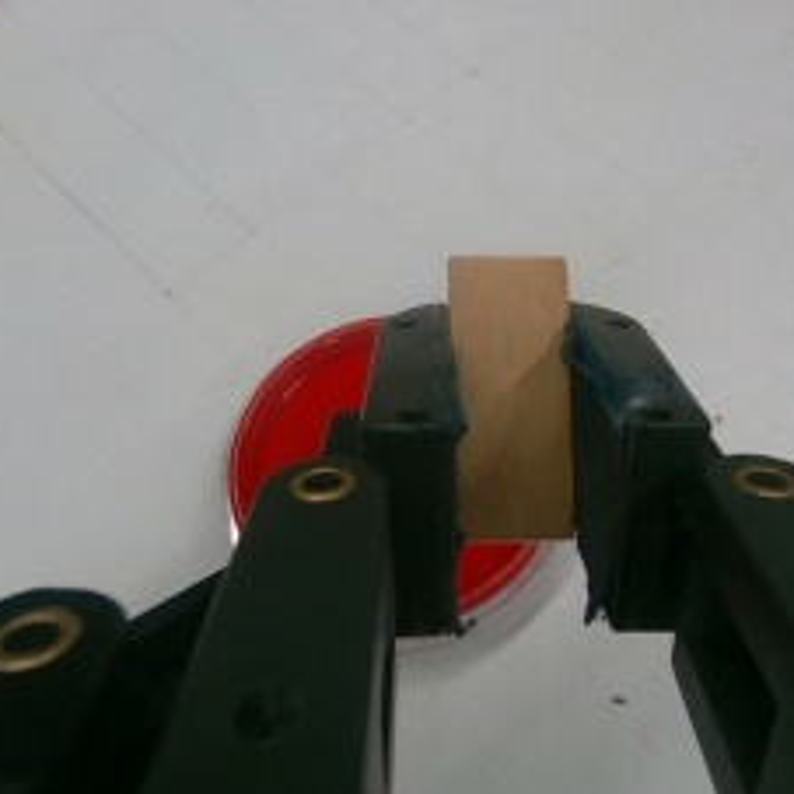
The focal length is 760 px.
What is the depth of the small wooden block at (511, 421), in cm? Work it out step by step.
Actual span ≈ 3.9 cm
Edges: (508, 255), (514, 539)
Span in the image = √((514 - 508)² + (539 - 255)²) = 284 px
Distance = focal length × actual span / span in the image = 760 × 3.9 / 284 = 10.4 cm
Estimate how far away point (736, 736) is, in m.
0.071
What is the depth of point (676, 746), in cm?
16.1
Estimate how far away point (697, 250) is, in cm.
21.5
